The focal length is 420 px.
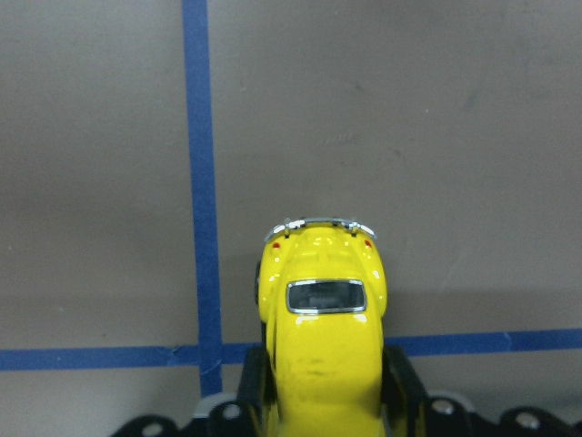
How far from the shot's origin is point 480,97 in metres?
0.180

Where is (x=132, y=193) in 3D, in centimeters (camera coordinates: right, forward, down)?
(-7.1, 18.1, -1.0)

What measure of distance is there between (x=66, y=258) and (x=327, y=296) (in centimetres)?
11.9

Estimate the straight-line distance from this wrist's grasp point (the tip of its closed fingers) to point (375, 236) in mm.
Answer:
60

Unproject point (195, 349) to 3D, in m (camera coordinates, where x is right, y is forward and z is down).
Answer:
(-0.046, 0.191, 0.061)

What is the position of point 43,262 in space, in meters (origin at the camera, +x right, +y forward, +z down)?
(-0.111, 0.184, 0.021)

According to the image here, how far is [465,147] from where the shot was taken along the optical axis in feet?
0.600

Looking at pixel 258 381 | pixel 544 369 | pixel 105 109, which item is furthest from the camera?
pixel 544 369

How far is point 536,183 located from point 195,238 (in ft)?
0.502

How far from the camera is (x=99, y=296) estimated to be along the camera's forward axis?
187mm

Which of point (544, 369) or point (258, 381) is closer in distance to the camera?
point (258, 381)

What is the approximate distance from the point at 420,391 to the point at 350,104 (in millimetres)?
114

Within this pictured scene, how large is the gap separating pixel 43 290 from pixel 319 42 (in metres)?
0.161

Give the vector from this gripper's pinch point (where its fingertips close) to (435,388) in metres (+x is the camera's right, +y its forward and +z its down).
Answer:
(0.054, 0.037, 0.021)

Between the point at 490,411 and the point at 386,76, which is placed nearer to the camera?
the point at 386,76

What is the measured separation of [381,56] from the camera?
17.7 centimetres

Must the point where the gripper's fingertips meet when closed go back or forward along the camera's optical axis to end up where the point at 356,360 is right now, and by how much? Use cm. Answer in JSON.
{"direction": "back", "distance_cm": 2.1}

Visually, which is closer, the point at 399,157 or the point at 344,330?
the point at 344,330

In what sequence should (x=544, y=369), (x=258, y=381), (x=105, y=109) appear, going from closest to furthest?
(x=258, y=381) → (x=105, y=109) → (x=544, y=369)

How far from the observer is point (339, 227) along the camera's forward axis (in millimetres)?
163

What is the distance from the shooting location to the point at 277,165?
0.182 metres

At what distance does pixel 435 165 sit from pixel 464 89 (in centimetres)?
3.4

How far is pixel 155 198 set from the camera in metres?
0.182

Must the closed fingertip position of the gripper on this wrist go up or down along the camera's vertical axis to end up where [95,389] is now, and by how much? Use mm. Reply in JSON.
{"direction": "down", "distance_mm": 19}

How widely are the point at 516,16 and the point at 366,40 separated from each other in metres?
0.065

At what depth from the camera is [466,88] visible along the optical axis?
0.180m

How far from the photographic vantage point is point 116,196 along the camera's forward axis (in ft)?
0.594
